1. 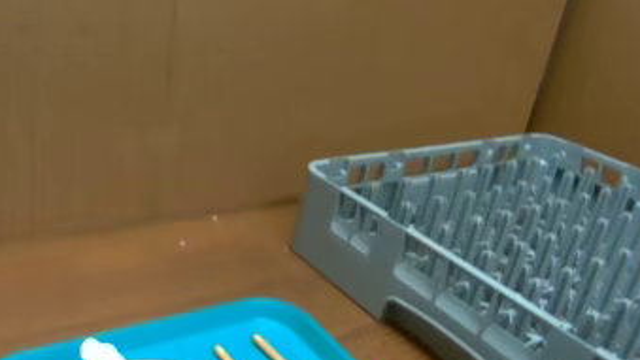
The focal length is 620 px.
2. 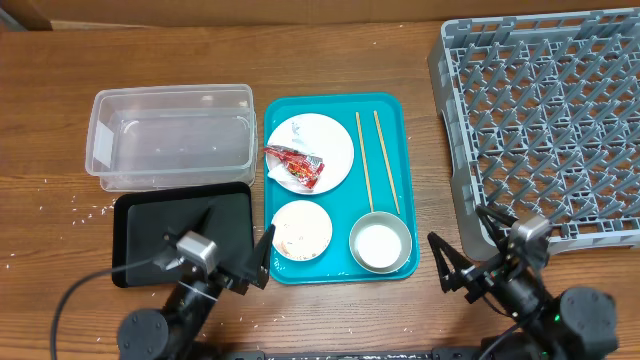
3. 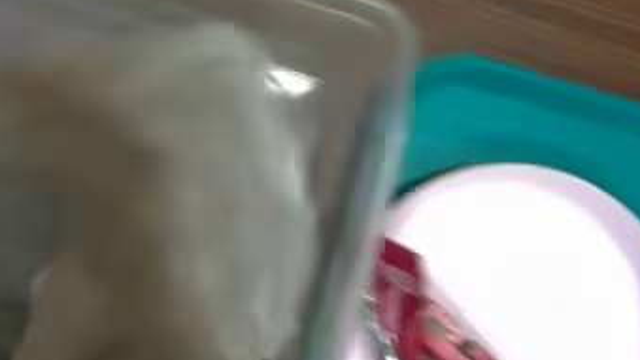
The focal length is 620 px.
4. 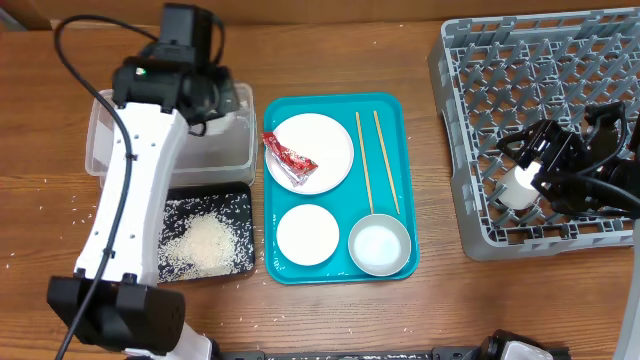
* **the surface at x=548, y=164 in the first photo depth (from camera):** 98.7cm
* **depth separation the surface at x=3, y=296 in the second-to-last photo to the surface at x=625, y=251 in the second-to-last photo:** 5.1cm
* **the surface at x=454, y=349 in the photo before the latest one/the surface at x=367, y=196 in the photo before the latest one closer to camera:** the surface at x=367, y=196 in the photo before the latest one
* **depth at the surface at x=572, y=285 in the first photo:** 73.1cm
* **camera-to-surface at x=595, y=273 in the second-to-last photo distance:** 35.0cm
